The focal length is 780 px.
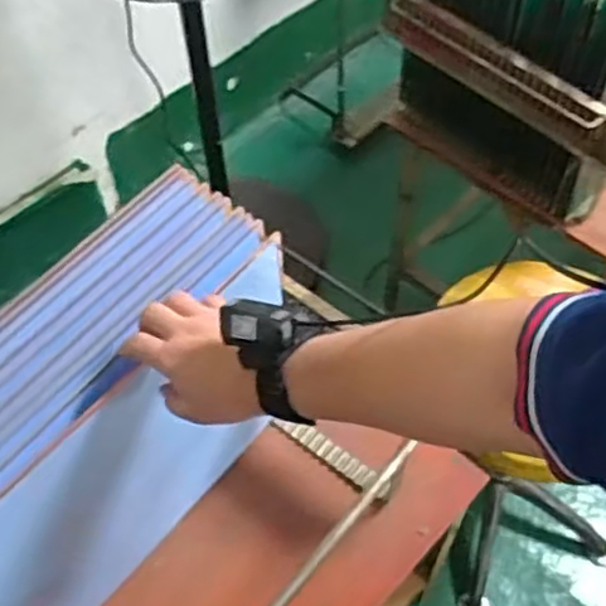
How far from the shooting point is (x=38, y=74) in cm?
144.9

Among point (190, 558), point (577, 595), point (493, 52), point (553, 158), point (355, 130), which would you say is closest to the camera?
point (190, 558)

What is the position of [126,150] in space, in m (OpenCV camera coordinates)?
(-0.382, -0.329, 1.737)

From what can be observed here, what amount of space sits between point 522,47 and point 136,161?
999 millimetres

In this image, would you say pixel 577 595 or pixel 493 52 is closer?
pixel 493 52

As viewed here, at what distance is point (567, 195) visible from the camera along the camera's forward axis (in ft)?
3.77

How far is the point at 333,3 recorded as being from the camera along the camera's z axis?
1938 millimetres

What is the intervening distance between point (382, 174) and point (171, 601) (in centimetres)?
120.5

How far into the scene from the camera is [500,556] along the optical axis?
1380mm

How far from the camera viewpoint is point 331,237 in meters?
1.85

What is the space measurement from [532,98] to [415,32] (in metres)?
0.20

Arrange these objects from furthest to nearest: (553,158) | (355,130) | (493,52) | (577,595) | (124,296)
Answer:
(355,130)
(577,595)
(553,158)
(493,52)
(124,296)

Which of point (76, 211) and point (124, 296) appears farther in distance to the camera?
point (76, 211)

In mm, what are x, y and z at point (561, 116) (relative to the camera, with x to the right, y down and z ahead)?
(331, -236, 998)

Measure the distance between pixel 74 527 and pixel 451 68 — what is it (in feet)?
2.49

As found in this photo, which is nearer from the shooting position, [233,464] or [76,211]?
[233,464]

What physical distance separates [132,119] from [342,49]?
24.54 inches

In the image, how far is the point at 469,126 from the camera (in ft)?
3.94

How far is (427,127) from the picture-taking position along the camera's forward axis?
1226 millimetres

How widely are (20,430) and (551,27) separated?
30.48 inches

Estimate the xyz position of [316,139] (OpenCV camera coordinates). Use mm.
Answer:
(39, -415, 2021)

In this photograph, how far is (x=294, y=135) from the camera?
1994mm

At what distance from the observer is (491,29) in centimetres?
104.0
